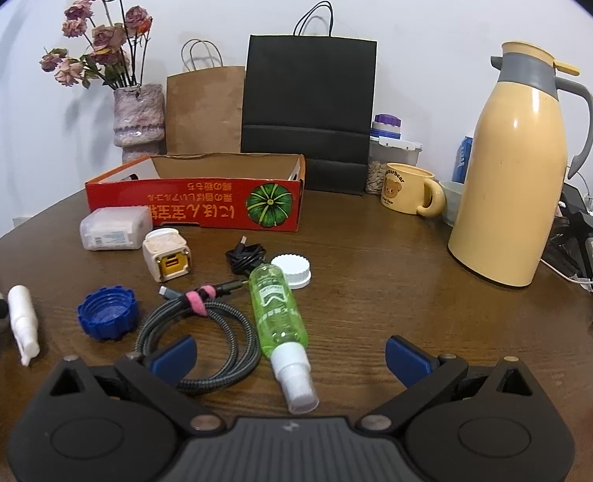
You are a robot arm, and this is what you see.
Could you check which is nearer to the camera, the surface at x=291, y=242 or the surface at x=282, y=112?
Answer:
It looks like the surface at x=291, y=242 is nearer.
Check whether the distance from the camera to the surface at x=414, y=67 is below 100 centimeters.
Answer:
Yep
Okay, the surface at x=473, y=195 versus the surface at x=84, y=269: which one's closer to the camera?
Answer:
I'd say the surface at x=84, y=269.
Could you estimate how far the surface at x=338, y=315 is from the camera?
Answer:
It's about 24 centimeters away.
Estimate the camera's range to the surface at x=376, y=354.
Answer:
Maybe 20 centimeters.
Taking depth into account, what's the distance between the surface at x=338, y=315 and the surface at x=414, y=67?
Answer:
About 62 centimeters, straight-line.
